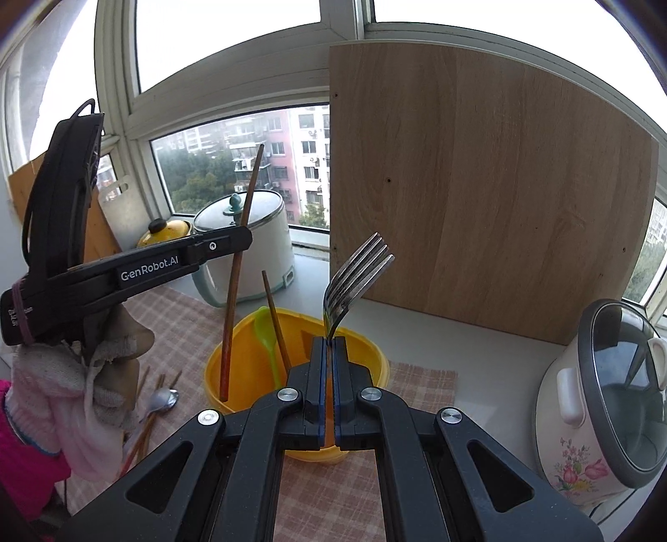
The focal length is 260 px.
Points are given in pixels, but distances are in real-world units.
Going straight from the point at (389, 230) to the point at (297, 325) covers 0.203m.
Measured point to point, the point at (235, 100) and the point at (345, 176) are 0.270m apart.
The camera sees the point at (445, 354) at a depth of 0.341m.
The point at (303, 247) and the point at (445, 354) are 0.369m apart.
Seen from the camera, the point at (297, 325) lies at a depth of 0.246m.
The depth of the point at (389, 230) is 0.362m.
Looking through the camera, the point at (235, 100) is about 0.370m away.
For the point at (330, 342) versus the point at (345, 176), closer to the camera is the point at (330, 342).
